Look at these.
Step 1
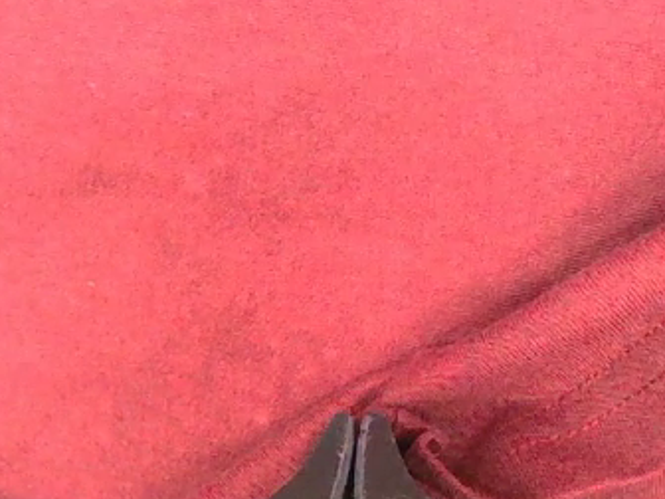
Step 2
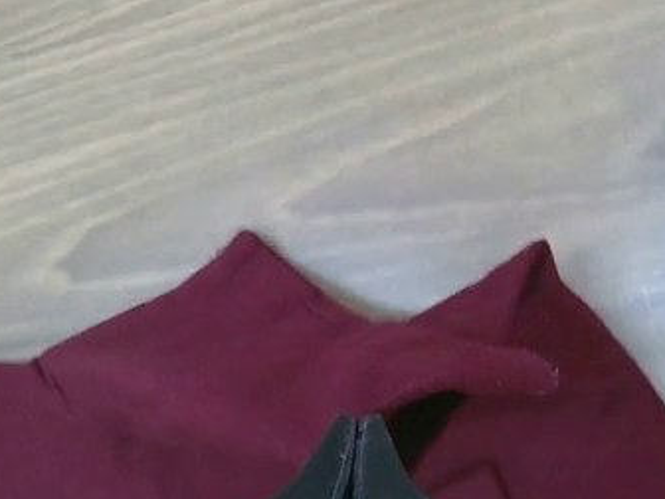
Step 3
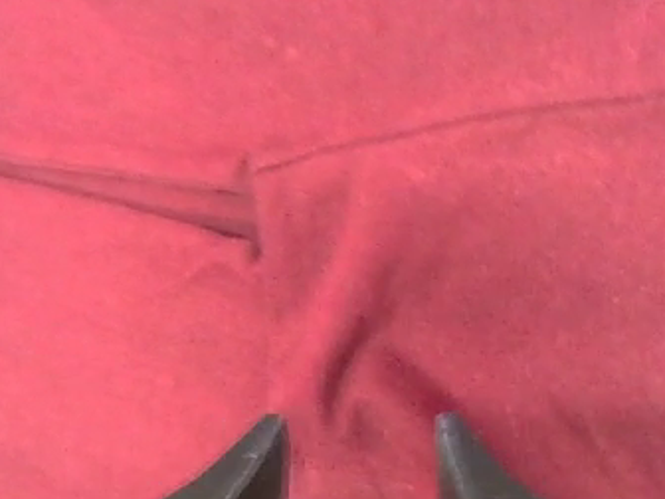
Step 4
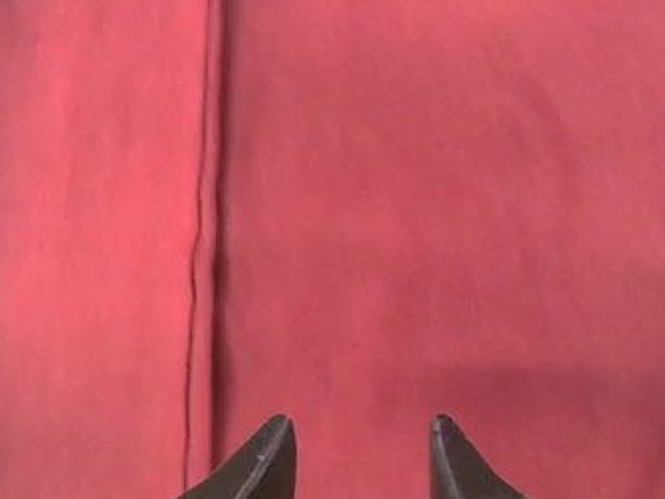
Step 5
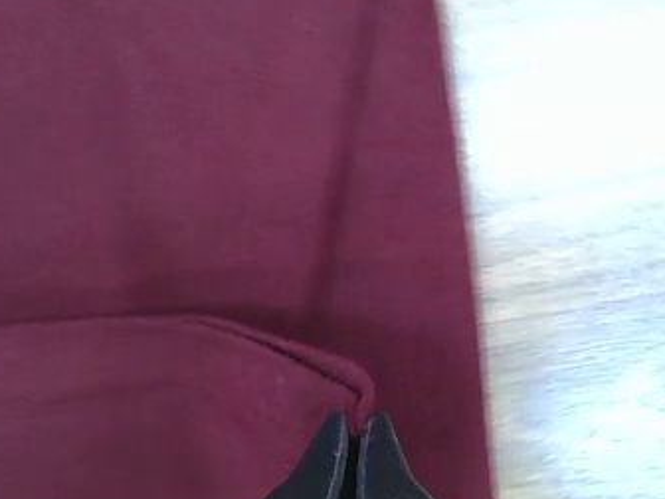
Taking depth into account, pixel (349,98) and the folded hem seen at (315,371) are 2.6 inches apart.
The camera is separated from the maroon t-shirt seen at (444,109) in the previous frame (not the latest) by 6.8 inches.
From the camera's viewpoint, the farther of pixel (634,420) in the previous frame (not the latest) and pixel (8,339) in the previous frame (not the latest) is pixel (8,339) in the previous frame (not the latest).
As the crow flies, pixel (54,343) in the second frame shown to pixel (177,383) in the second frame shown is 2.7 inches.
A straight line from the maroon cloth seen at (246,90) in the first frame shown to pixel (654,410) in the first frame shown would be 3.9 inches long.
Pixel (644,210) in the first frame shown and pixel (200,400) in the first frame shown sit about 3.9 inches from each other.
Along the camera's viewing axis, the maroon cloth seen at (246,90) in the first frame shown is 6.2 inches out.
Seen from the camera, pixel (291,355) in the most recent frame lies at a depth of 7.6 inches.
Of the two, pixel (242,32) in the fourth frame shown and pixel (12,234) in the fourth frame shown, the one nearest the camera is pixel (242,32) in the fourth frame shown.
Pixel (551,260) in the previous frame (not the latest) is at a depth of 6.6 inches.
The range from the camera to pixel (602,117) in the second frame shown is 10.7 inches.
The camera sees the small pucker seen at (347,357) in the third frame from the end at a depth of 8.5 inches.
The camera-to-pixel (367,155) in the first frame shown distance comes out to 6.0 inches.
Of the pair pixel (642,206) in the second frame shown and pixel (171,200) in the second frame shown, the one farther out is pixel (171,200) in the second frame shown.
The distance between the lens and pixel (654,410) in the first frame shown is 5.5 inches.
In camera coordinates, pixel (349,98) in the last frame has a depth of 7.5 inches.
